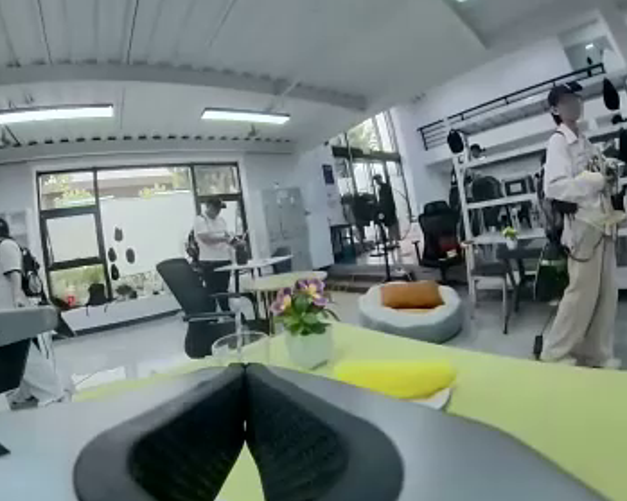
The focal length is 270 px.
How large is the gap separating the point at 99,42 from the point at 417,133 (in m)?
5.37

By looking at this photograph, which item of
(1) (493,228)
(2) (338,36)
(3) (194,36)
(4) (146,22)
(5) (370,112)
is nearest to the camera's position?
(4) (146,22)

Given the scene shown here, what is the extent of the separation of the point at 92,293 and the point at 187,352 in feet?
10.02

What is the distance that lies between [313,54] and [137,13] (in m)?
1.80

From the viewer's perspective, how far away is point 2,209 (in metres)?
2.15

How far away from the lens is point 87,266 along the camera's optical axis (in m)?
3.14

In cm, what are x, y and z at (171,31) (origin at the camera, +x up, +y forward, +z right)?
(185.2, 164.4, -108.8)

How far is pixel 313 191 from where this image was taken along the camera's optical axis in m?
5.18

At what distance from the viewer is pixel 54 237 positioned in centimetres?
281.0

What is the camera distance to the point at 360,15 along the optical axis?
2027 mm

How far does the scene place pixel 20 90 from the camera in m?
1.40

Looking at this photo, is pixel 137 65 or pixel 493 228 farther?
pixel 493 228

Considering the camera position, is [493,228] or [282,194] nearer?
[493,228]

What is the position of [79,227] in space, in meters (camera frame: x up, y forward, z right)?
(0.313, 3.066, -3.430)

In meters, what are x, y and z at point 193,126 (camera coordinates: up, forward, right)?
(1.893, 3.561, -1.755)

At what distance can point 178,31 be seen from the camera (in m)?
1.68

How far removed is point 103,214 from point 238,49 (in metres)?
3.12

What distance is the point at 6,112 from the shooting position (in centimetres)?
124.5

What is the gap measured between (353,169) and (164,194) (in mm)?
3419

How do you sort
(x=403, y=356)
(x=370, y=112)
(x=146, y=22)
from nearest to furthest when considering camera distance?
(x=403, y=356)
(x=146, y=22)
(x=370, y=112)

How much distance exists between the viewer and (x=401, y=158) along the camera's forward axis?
5221 millimetres

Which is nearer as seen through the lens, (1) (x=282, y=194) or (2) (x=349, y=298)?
(2) (x=349, y=298)

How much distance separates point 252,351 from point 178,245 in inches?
169.70
